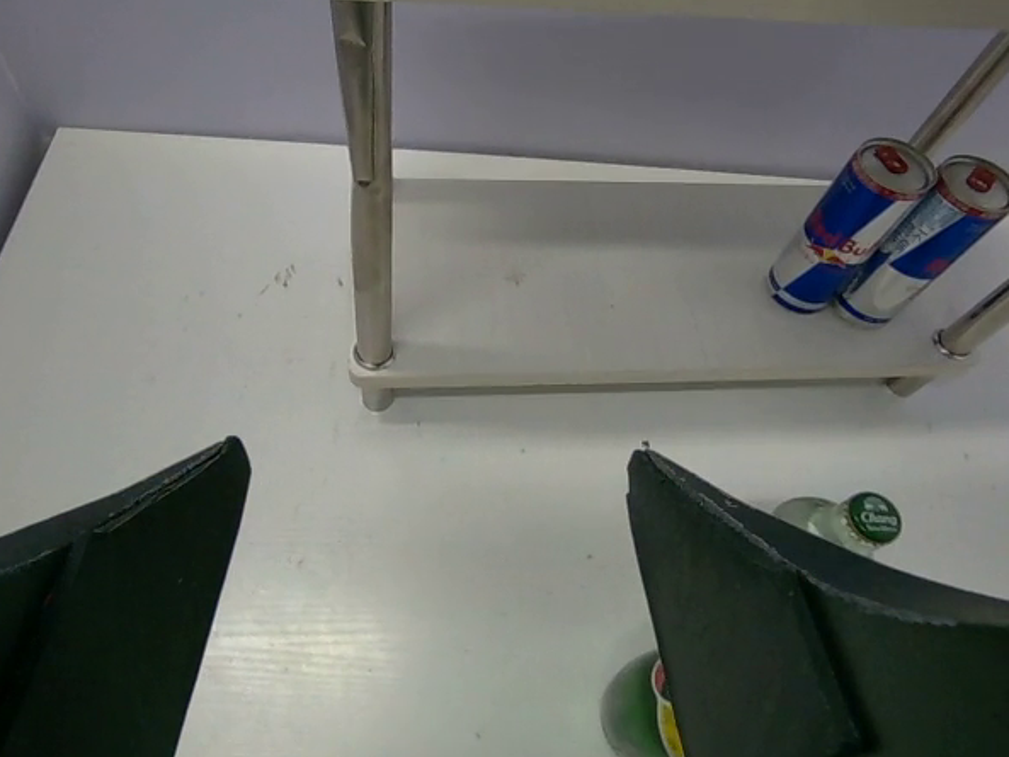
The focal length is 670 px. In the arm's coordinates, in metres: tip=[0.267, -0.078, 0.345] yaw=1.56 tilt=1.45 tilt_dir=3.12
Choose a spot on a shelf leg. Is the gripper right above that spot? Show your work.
Shelf leg: pixel (359, 22)
Going straight down, the gripper lands at: (396, 684)
Error right in the picture ≈ -0.035 m
Error up in the picture ≈ 0.192 m
Picture right, in the arm's axes = (cos(yaw), sin(yaw)) = (cos(1.56), sin(1.56)) = (0.011, 1.000)
Picture up, in the arm's axes = (-sin(yaw), cos(yaw)) = (-1.000, 0.011)
Move = error right × picture right + error up × picture up = -0.035 × (0.011, 1.000) + 0.192 × (-1.000, 0.011) = (-0.192, -0.033) m
Target = tip + move = (0.267, -0.078) + (-0.192, -0.033) = (0.075, -0.111) m
Distance to move = √((-0.192)² + (-0.033)²) = 0.195 m
Lined up (within 0.02 m)? 0.195 ≥ 0.02, so no
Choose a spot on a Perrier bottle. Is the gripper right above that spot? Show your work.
Perrier bottle: pixel (637, 706)
Going straight down, the gripper lands at: (396, 684)
Error right in the picture ≈ 0.130 m
Error up in the picture ≈ -0.020 m
Picture right, in the arm's axes = (cos(yaw), sin(yaw)) = (cos(1.56), sin(1.56)) = (0.011, 1.000)
Picture up, in the arm's axes = (-sin(yaw), cos(yaw)) = (-1.000, 0.011)
Move = error right × picture right + error up × picture up = 0.130 × (0.011, 1.000) + (-0.020) × (-1.000, 0.011) = (0.021, 0.130) m
Target = tip + move = (0.267, -0.078) + (0.021, 0.130) = (0.288, 0.052) m
Distance to move = √(0.021² + 0.130²) = 0.132 m
Lined up (within 0.02 m)? 0.132 ≥ 0.02, so no
